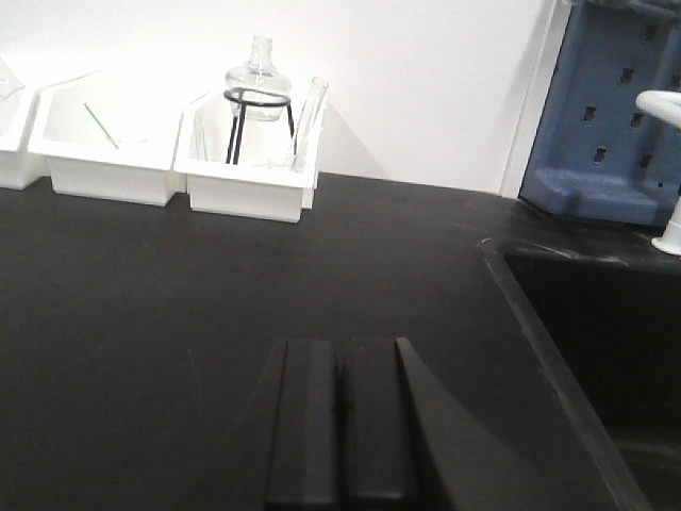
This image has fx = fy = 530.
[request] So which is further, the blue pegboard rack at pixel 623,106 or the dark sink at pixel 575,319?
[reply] The blue pegboard rack.
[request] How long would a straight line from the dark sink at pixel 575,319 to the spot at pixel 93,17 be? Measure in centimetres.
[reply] About 74.8 centimetres.
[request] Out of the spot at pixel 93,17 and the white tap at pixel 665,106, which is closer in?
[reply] The white tap at pixel 665,106.
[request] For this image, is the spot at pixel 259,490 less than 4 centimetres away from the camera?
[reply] No.
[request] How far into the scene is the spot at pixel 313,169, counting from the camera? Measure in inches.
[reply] About 23.8 inches.
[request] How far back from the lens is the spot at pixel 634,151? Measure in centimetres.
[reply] About 79.5 centimetres.
